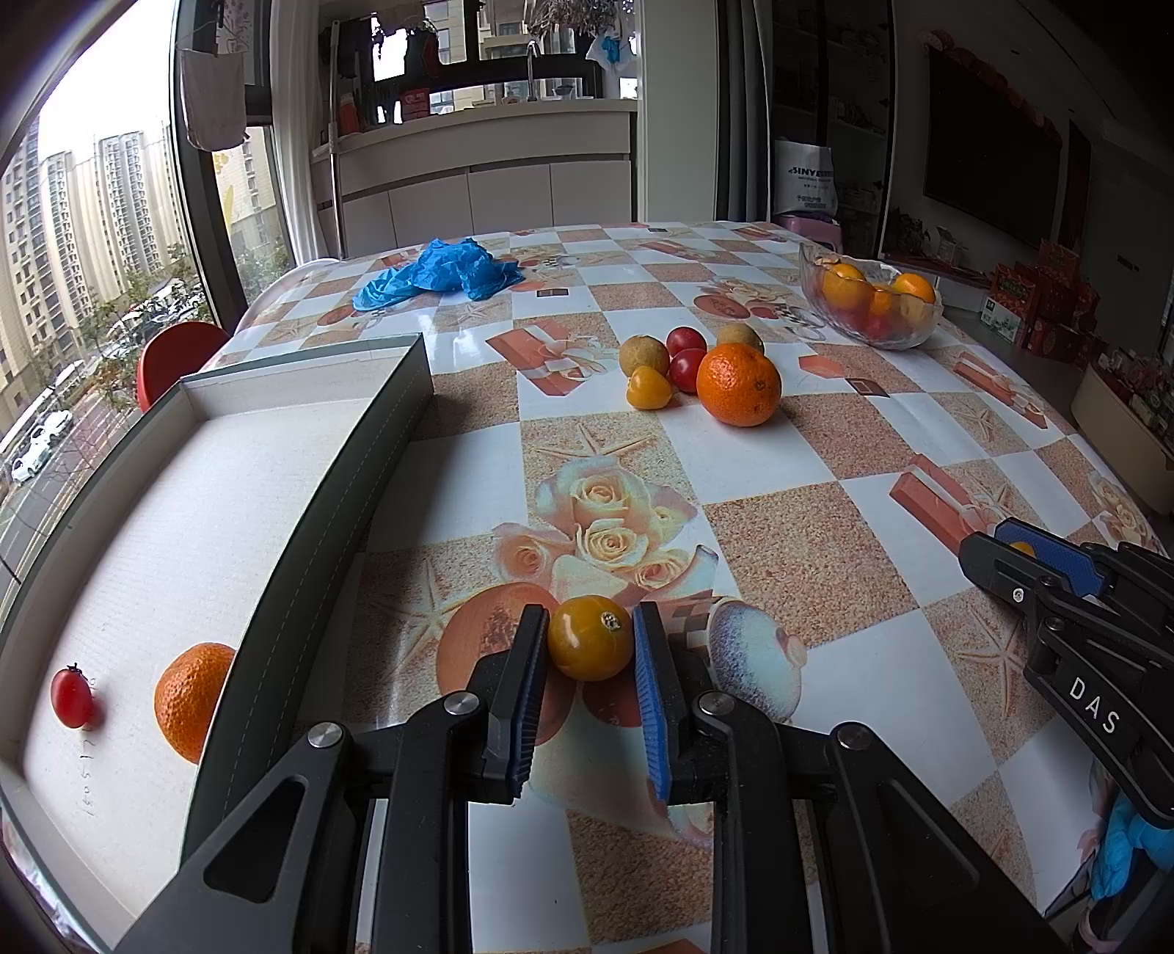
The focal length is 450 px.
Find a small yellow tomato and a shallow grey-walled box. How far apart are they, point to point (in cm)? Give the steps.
Small yellow tomato: at (588, 637), depth ≈ 10.7 cm
Shallow grey-walled box: at (382, 434), depth ≈ 16.9 cm
Offset across the image ≈ 10.4 cm
Depth offset = 16.9 - 10.7 = 6.2 cm
Straight-line distance = sqrt(offset across the image^2 + depth offset^2) = sqrt(10.4^2 + 6.2^2) = 12.1 cm
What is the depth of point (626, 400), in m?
0.211
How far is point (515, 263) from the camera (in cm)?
39.9
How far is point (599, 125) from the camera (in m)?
1.155
